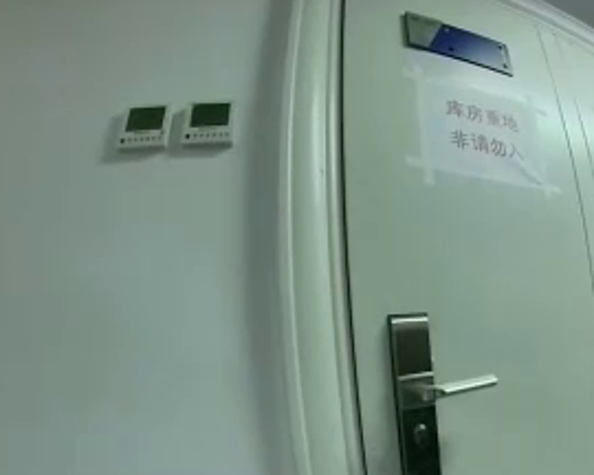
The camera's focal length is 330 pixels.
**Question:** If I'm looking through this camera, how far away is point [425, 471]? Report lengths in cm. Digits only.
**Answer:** 40.9

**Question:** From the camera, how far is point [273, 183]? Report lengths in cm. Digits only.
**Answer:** 56.2

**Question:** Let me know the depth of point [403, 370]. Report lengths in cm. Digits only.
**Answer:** 46.5

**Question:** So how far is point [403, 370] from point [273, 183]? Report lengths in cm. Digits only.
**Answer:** 35.9

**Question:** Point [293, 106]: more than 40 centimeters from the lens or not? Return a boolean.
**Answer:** true

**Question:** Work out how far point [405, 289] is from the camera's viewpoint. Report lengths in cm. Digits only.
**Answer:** 51.7

